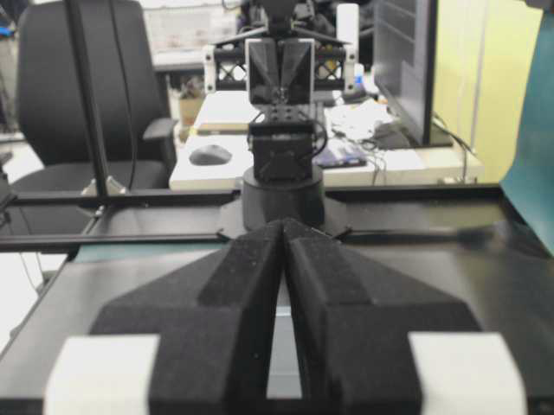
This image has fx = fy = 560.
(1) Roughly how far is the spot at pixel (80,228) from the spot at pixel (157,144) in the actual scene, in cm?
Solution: About 74.9 cm apart.
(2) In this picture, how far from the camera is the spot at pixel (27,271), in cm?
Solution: Its depth is about 73.3 cm.
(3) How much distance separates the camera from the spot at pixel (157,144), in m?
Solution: I'd say 1.586 m.
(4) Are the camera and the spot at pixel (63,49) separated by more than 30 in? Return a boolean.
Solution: True
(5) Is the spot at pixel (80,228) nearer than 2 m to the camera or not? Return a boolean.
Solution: True
